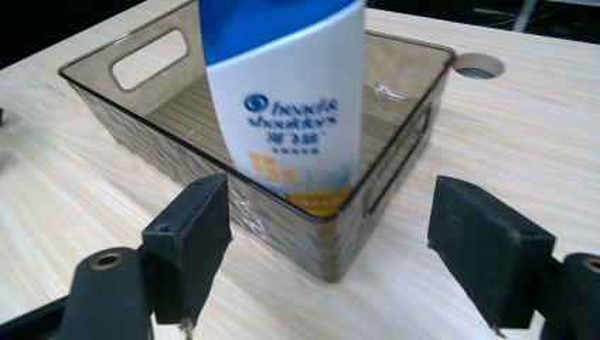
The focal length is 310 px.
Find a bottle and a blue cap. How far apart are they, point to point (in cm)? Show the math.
Bottle: pixel (283, 46), depth: about 9.0 cm
Blue cap: pixel (242, 24), depth: about 9.2 cm
Gap in the image plane: about 1.4 cm
Depth gap = 9.2 - 9.0 = 0.2 cm
Distance = sqrt(gap in the image plane^2 + depth gap^2) = sqrt(1.4^2 + 0.2^2) = 1.4 cm
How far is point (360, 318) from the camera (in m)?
0.173
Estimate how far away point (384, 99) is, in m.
0.262
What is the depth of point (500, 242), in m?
0.069
